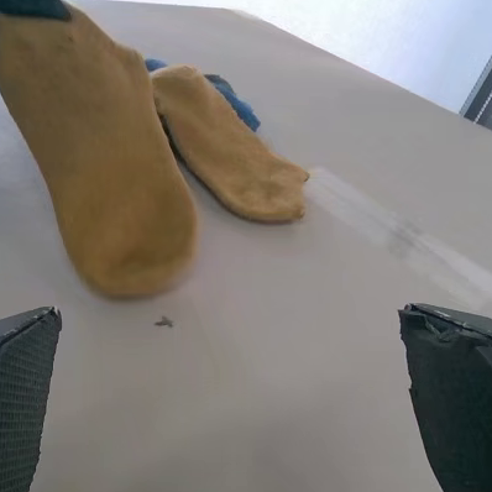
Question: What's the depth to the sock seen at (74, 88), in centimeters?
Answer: 22.8 cm

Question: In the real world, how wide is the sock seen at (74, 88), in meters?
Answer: 0.064 m

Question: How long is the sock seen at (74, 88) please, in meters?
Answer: 0.138 m

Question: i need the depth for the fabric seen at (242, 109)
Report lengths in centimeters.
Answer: 41.2 cm

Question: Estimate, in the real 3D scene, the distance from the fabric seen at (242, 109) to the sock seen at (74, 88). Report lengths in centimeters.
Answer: 21.7 cm

